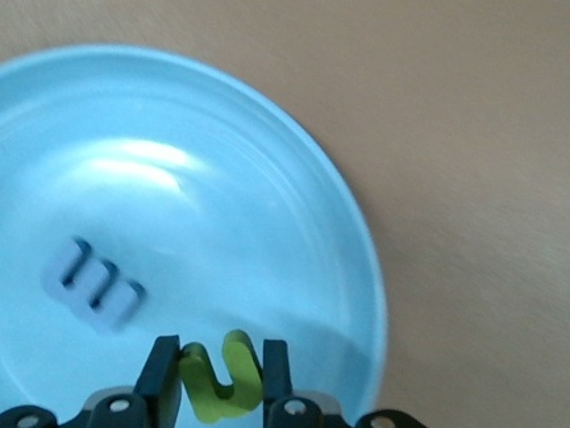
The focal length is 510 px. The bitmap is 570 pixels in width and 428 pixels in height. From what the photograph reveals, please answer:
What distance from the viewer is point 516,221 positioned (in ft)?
0.70

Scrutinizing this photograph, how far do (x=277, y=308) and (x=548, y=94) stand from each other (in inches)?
5.40

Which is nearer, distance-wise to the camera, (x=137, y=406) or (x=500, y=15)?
(x=137, y=406)

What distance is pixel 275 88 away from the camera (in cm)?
20.2

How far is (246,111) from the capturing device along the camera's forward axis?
18.3 centimetres

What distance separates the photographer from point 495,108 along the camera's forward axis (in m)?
0.21

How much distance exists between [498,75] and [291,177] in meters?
0.09

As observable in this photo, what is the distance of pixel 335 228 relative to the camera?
18.9 cm

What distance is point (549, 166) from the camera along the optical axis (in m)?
0.21

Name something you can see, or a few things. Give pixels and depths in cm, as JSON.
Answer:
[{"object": "small yellow-green letter", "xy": [217, 387], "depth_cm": 15.3}, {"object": "blue letter", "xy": [94, 289], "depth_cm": 19.6}, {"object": "blue plate", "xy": [221, 200], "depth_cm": 19.9}]

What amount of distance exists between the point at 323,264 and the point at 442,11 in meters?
0.11

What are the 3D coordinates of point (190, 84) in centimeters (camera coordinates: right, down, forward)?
(-3.5, -4.7, 18.3)

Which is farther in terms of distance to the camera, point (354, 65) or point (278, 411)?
point (354, 65)

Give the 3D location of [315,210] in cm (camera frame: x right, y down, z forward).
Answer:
(1.1, -0.2, 19.1)

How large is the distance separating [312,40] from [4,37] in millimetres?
124

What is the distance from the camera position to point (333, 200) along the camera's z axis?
18.5cm

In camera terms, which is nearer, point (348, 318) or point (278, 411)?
point (278, 411)

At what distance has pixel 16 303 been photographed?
0.20 metres
